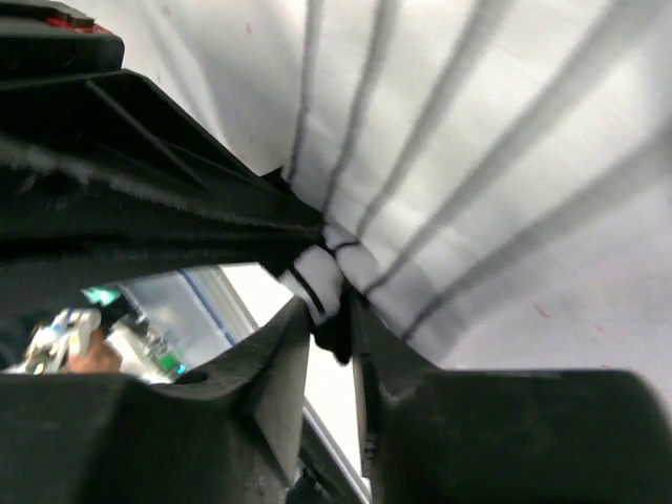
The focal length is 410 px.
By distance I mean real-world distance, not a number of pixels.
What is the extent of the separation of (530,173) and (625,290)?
32 mm

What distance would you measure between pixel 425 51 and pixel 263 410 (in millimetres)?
82

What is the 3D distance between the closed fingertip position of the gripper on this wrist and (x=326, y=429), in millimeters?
214

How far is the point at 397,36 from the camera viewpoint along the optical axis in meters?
0.092

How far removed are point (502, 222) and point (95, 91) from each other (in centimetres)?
11.4

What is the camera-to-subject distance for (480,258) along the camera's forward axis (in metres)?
0.112

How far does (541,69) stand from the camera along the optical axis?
0.075 meters

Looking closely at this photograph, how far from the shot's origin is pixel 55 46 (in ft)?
0.340

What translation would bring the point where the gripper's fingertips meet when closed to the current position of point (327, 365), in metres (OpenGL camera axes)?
(-0.005, -0.049, -0.091)

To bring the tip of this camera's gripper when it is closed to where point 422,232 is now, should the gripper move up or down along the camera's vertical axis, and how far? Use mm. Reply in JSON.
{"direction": "up", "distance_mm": 24}

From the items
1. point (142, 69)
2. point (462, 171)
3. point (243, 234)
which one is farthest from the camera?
point (142, 69)

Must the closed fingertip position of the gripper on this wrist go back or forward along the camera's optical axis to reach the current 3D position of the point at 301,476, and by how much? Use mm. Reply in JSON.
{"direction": "forward", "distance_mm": 232}

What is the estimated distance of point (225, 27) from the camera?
132 mm

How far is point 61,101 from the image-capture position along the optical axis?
4.18 inches

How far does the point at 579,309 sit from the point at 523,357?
2.9cm

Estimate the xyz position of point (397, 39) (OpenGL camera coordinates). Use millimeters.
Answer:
(12, 47, -92)

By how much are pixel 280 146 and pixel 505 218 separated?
8.4 cm

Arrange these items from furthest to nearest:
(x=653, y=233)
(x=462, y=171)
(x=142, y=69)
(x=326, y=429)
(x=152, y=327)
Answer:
(x=152, y=327) → (x=326, y=429) → (x=142, y=69) → (x=462, y=171) → (x=653, y=233)

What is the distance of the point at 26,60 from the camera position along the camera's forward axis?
0.098 m

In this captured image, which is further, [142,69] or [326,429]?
[326,429]

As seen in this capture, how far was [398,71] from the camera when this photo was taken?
97 mm

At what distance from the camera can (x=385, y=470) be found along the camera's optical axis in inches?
2.64

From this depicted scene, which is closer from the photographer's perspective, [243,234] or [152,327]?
[243,234]

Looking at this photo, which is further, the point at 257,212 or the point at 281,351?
the point at 257,212

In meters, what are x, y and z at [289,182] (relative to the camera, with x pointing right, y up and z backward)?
(-0.021, 0.026, -0.158)

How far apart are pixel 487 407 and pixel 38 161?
0.091 metres

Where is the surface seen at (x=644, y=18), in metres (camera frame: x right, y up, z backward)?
(0.045, 0.035, -0.062)
